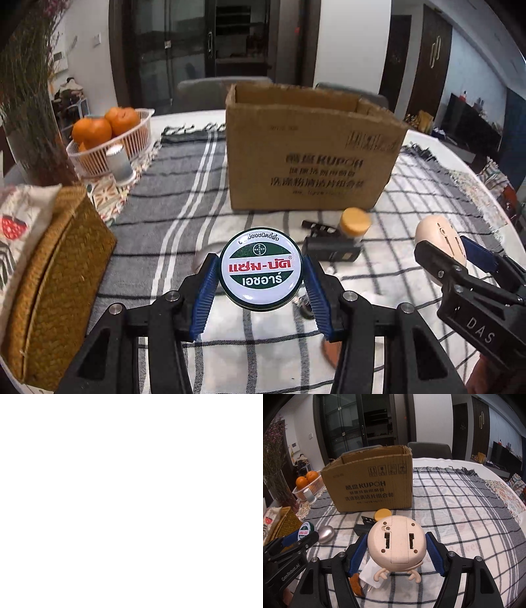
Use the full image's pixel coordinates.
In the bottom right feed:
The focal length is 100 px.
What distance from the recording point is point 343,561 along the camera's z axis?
0.209 feet

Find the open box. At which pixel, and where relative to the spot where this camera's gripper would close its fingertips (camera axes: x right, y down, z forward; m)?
[369,486], offset (-0.061, -0.086, 0.096)

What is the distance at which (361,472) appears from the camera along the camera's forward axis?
20.0 centimetres

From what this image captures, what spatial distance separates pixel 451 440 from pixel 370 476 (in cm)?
160.7

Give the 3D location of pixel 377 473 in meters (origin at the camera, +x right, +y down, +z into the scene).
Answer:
(-0.038, -0.073, 0.203)

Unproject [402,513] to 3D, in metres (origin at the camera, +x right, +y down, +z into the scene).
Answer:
(0.017, 0.016, 0.274)

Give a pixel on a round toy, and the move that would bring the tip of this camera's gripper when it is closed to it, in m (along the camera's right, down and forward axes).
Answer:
(397, 544), offset (0.000, 0.001, -0.032)

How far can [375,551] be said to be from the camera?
9.2cm

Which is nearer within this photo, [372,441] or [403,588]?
[403,588]

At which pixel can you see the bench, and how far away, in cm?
(468, 512), 24.8 cm

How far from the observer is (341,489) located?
9.00 inches

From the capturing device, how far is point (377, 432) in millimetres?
2740

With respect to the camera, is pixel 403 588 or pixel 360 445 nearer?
pixel 403 588

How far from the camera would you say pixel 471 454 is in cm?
186.2

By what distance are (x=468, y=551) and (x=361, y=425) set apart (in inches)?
67.30

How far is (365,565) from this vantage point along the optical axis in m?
0.177

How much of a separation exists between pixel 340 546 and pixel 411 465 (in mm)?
248

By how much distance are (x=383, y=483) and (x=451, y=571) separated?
0.207 meters

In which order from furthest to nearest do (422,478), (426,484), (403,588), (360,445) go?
1. (360,445)
2. (422,478)
3. (426,484)
4. (403,588)

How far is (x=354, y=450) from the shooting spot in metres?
0.633
